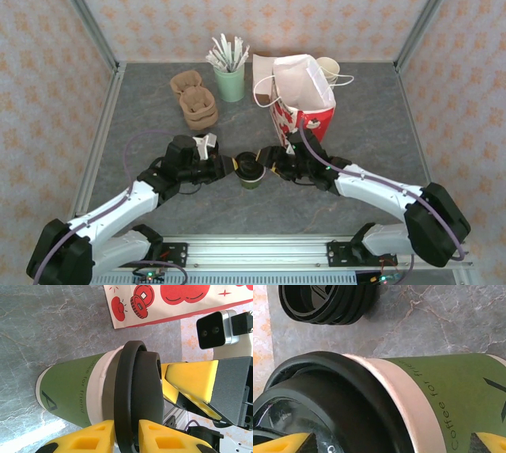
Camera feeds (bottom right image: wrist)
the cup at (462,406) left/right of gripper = right
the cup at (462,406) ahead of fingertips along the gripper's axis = 2.8 cm
